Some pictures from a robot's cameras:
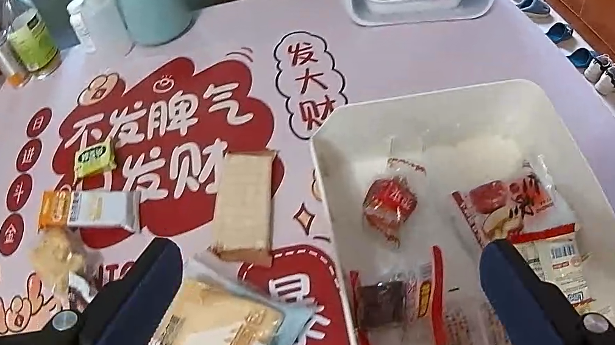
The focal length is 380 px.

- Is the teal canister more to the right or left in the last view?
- Left
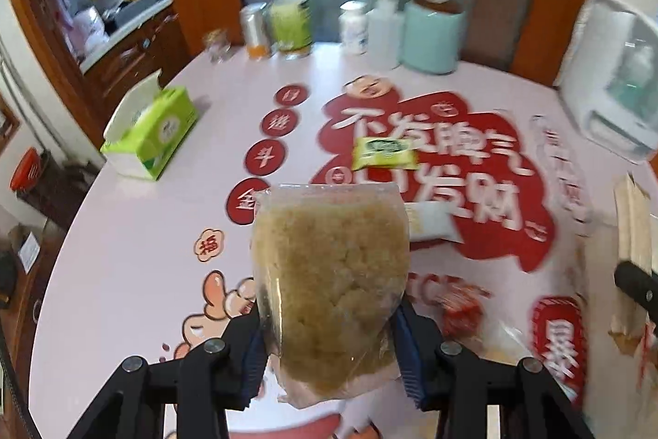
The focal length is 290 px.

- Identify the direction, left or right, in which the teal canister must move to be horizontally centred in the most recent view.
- Left
